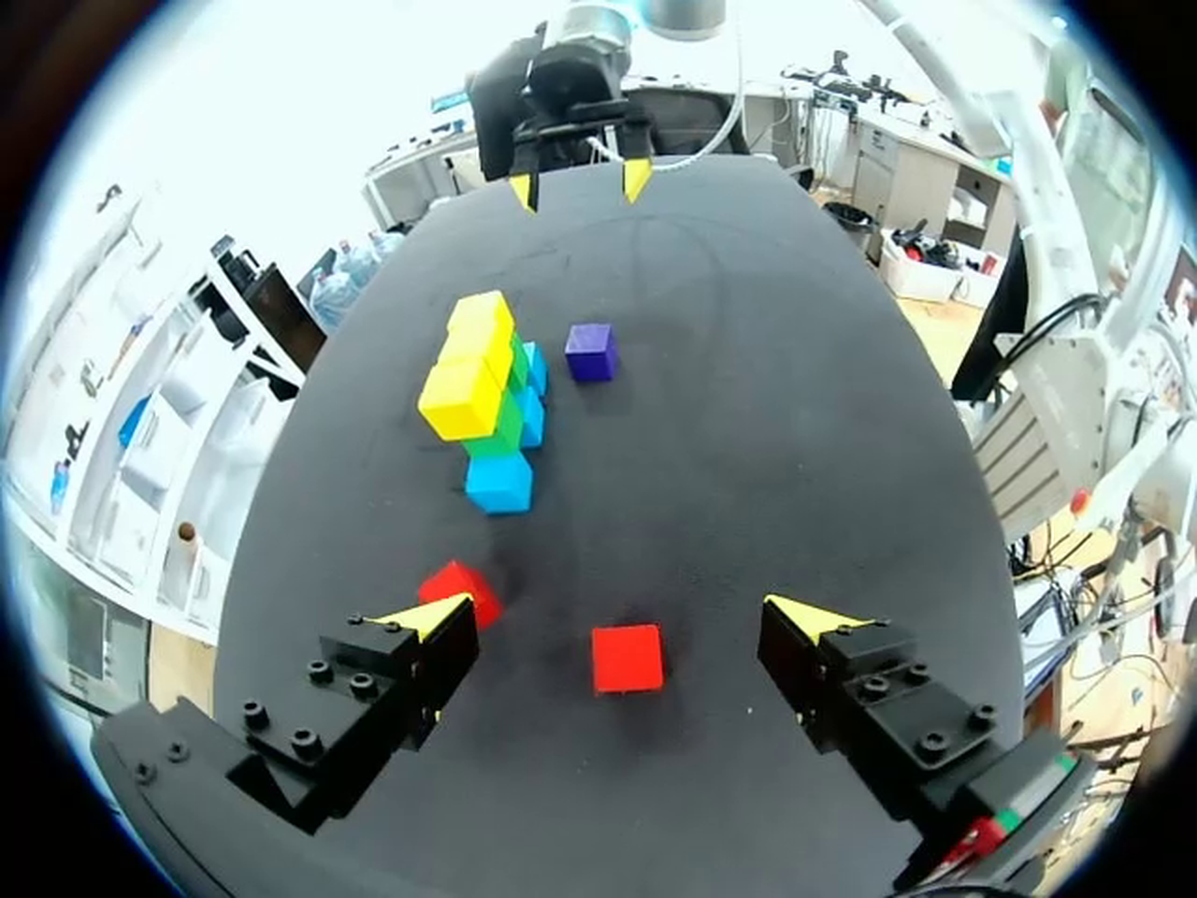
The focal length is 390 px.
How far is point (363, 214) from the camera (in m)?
2.006
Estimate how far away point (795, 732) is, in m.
0.151
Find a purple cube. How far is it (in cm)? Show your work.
Pixel: (591, 352)
Edges: (591, 324), (591, 382)
Size in pixels = 382 - 324 = 58 px
True size ≈ 4.3 cm
Depth = focal length · true size / size in pixels = 390 · 4.3 / 58 = 28.9 cm
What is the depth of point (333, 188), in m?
1.661
